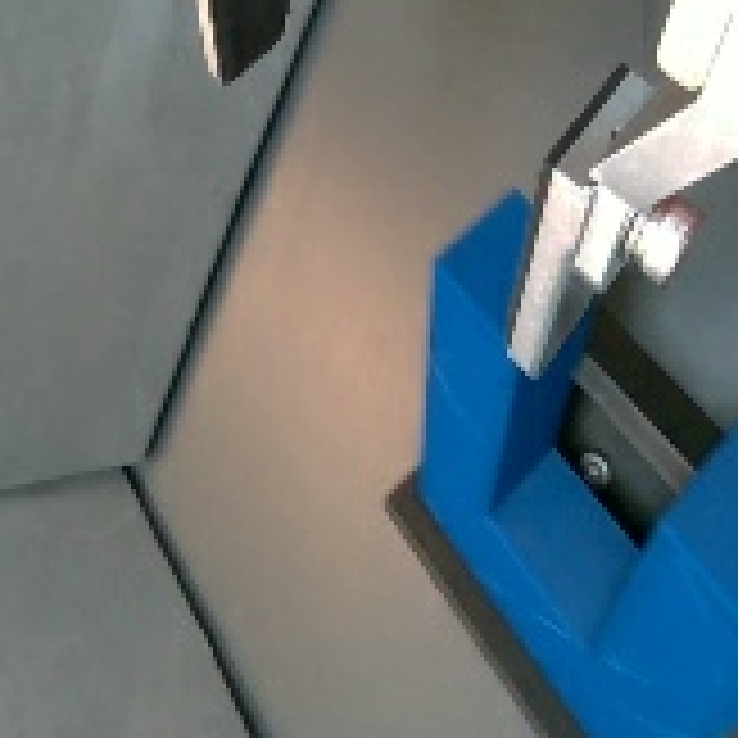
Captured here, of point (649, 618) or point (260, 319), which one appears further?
point (260, 319)

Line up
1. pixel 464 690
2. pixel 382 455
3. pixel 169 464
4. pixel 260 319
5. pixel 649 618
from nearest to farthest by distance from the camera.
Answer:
pixel 649 618, pixel 464 690, pixel 382 455, pixel 260 319, pixel 169 464

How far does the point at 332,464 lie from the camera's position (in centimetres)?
32.7

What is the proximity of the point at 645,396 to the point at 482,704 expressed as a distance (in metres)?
0.13

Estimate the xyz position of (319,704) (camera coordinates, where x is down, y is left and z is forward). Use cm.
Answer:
(11.8, 2.4, 33.8)

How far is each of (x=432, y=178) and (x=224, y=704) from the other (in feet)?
0.74

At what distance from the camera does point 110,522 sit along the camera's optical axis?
1.340ft

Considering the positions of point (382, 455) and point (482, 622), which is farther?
point (382, 455)

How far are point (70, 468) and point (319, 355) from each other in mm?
178

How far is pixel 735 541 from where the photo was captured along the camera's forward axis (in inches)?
5.77

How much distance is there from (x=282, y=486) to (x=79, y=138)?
0.16 meters

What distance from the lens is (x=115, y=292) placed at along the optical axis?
36.8 centimetres

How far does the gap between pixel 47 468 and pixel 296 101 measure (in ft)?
0.73

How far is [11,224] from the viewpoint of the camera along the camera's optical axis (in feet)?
1.16

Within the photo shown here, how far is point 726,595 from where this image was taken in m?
0.14

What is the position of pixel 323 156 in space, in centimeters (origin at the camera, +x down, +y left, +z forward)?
(-7.4, 2.1, 32.3)

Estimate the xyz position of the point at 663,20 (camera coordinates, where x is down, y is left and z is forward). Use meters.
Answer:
(-0.087, -0.097, 0.232)

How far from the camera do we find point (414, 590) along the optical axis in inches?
11.92

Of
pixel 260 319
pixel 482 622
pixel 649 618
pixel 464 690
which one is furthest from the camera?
pixel 260 319

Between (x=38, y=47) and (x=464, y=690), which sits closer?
(x=464, y=690)

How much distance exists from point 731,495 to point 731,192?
3.99 inches

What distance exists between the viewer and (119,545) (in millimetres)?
402

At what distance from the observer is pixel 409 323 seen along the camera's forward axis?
298 mm
